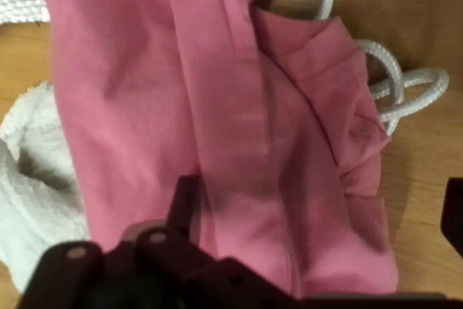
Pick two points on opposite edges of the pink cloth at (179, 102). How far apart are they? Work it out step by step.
Real size ~ 12.5 cm
Opposite edges: (62, 125), (365, 67)
Size in pixels = sqrt((365 - 62)**2 + (125 - 67)**2) = 309 px
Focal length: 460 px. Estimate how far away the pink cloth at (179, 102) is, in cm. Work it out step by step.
Distance from the camera = focal length * real size / size in pixels = 460 * 12.5 / 309 = 18.6 cm
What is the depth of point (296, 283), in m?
0.16
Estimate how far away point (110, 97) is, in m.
0.17
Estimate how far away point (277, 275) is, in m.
0.16
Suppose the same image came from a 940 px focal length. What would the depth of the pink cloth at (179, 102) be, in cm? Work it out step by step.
Distance from the camera = focal length * real size / size in pixels = 940 * 12.5 / 309 = 38.0 cm
